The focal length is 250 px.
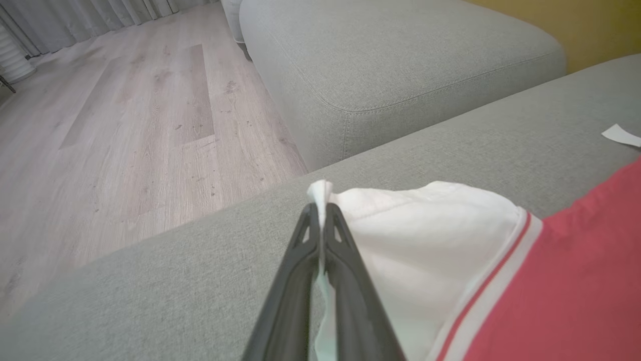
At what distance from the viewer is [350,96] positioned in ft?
1.349

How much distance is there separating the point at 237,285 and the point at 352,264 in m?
0.148

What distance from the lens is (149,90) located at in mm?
1334

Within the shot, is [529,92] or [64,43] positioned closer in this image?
[529,92]

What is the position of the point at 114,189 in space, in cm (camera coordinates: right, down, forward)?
(-73.0, -0.7, 84.7)

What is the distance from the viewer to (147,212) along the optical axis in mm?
758

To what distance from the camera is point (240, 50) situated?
1544 mm

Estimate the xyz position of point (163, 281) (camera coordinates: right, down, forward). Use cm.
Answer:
(-13.4, 7.7, 20.7)

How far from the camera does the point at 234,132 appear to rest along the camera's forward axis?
974 mm

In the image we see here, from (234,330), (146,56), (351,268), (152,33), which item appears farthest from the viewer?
(152,33)

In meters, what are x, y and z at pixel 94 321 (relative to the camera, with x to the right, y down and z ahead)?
(-0.186, 0.108, 0.192)

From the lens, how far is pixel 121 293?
208mm

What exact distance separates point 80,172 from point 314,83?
1056mm

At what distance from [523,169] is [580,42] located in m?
0.549

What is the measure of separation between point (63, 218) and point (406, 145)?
109.4 centimetres

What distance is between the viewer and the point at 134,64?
5.433 ft

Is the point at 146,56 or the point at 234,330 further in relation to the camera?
the point at 146,56

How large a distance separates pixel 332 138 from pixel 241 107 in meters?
0.815

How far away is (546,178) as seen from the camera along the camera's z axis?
210 mm

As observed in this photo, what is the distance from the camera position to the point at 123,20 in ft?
7.950

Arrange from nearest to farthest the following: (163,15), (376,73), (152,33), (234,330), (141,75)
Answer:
(234,330) < (376,73) < (141,75) < (152,33) < (163,15)

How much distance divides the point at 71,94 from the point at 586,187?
2.306 metres

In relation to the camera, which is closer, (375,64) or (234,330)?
(234,330)
